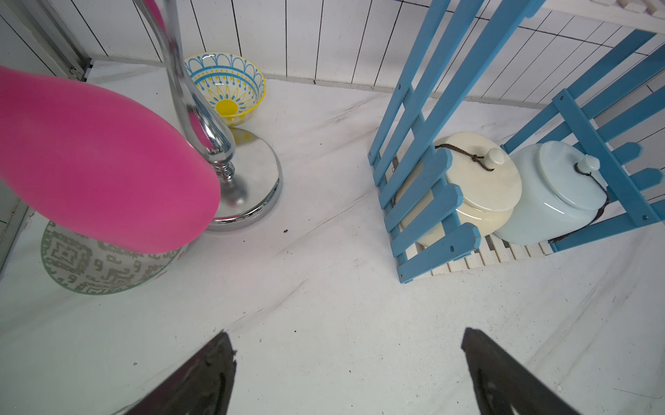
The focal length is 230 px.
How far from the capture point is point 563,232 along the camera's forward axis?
0.305 m

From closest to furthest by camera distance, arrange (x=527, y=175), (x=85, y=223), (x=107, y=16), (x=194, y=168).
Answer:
1. (x=85, y=223)
2. (x=194, y=168)
3. (x=527, y=175)
4. (x=107, y=16)

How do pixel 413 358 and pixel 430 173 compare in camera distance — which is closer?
pixel 430 173

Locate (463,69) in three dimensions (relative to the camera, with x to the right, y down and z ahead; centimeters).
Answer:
(9.3, -10.2, 18.3)

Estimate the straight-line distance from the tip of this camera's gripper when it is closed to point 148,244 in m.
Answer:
0.146

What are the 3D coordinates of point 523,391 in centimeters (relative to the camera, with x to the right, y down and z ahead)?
(4.7, 4.5, 6.1)

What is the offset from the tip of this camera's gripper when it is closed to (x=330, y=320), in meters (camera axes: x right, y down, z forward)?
(-0.017, 0.078, 0.191)

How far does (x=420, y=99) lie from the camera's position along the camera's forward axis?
24.4 cm

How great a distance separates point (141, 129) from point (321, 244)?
0.750ft

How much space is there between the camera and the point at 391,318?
30.3cm

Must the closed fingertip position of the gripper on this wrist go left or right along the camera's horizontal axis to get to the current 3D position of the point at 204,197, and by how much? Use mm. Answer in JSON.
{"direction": "left", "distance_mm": 102}

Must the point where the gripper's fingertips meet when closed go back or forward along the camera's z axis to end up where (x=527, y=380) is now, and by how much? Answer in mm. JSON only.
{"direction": "back", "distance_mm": 31}

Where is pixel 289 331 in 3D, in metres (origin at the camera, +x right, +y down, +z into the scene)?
(-0.063, 0.134, 0.271)

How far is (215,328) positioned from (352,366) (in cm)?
16.0

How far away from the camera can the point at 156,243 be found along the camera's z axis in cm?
15.7

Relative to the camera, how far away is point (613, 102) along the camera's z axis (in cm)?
31.3

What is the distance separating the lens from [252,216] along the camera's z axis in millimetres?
300

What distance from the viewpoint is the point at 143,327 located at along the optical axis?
242 millimetres

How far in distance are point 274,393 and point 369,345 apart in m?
0.115

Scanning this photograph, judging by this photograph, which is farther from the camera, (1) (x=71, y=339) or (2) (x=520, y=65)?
(2) (x=520, y=65)

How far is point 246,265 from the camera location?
0.945 feet

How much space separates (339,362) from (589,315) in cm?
41.8

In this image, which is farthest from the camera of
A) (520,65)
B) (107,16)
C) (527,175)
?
(520,65)

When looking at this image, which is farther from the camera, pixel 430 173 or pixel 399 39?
pixel 399 39

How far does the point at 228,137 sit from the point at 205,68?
0.179m

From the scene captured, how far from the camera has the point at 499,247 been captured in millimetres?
366

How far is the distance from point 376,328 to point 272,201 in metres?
0.206
